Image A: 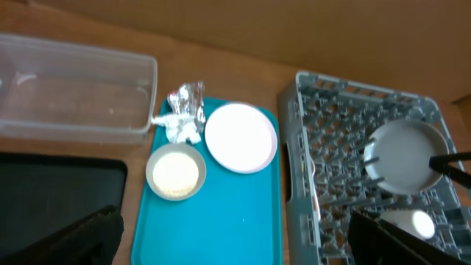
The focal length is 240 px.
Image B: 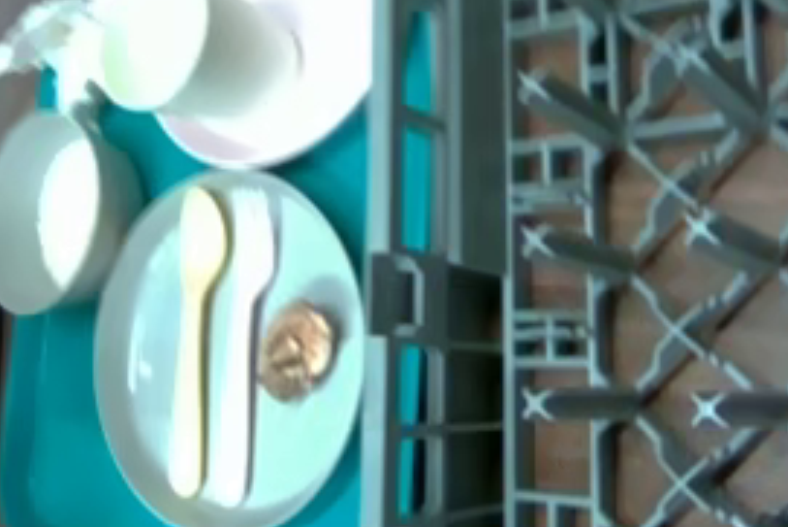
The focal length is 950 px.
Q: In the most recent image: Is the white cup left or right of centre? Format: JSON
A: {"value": "left"}
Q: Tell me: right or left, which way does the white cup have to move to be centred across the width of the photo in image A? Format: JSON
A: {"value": "left"}
